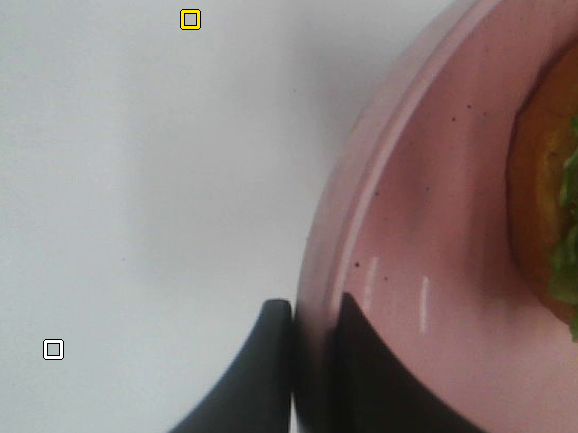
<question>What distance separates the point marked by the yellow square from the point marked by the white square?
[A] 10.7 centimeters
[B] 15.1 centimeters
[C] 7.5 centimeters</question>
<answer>B</answer>
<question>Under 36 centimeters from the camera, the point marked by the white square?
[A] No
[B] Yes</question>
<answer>B</answer>
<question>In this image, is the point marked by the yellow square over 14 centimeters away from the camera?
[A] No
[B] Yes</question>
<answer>B</answer>
